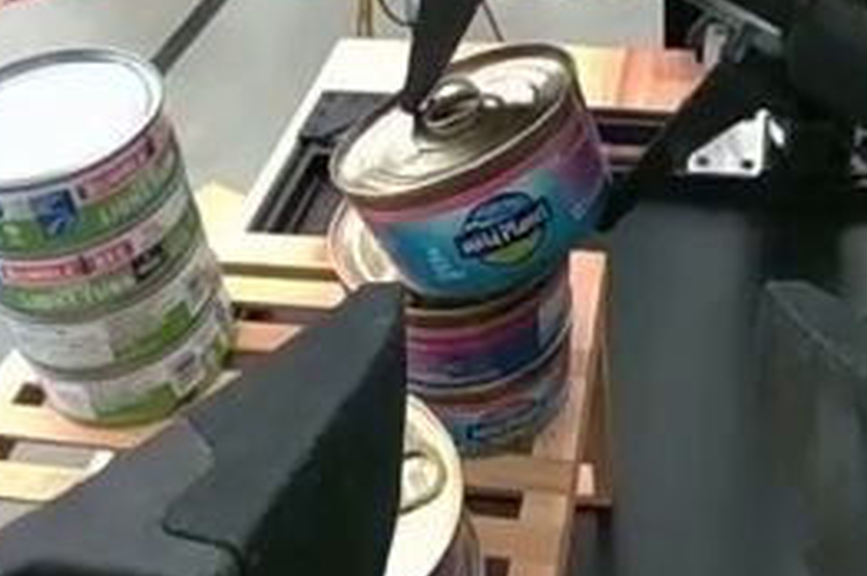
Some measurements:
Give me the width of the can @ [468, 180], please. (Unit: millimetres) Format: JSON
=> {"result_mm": 80}
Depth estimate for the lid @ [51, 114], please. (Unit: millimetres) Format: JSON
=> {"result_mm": 388}
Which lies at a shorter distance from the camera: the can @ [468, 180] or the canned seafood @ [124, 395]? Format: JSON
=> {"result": "can"}
